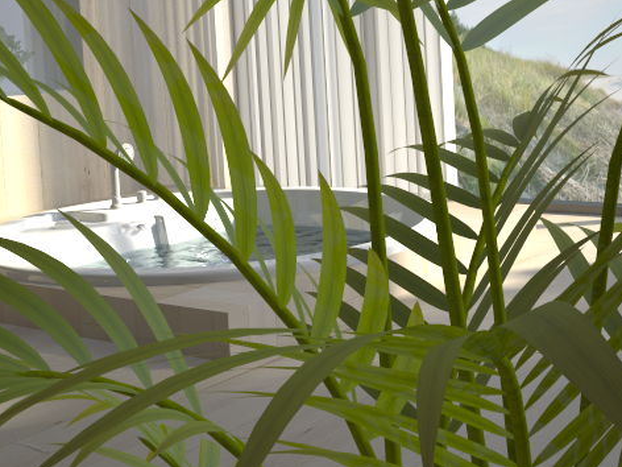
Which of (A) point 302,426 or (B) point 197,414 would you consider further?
(A) point 302,426

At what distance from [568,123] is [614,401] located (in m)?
14.4

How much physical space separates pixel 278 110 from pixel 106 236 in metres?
1.39

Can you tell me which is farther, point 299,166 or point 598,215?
point 299,166

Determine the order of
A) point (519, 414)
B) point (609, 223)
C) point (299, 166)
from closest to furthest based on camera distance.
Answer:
point (519, 414) → point (609, 223) → point (299, 166)

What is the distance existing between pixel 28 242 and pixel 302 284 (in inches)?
50.1

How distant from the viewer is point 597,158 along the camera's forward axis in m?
14.3

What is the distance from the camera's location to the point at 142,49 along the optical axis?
506 centimetres

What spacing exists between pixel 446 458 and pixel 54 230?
12.4ft

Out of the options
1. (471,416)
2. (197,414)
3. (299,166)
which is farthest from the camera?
(299,166)

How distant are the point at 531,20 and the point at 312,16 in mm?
9426

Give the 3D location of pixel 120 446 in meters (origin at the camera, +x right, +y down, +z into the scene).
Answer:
(-0.38, 0.42, 2.36)

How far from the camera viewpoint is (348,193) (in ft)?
14.7

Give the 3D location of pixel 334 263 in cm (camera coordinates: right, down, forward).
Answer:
(1, 1, 54)

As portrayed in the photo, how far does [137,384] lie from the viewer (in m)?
2.76

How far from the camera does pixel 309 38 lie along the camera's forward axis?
5.17m

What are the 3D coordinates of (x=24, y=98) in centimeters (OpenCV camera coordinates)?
(-113, -53, 457)

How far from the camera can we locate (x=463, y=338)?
0.27m

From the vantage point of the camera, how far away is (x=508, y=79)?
14.1 m

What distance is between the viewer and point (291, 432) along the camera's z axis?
7.84ft

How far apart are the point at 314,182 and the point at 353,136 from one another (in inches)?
11.8

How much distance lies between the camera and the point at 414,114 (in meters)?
4.85
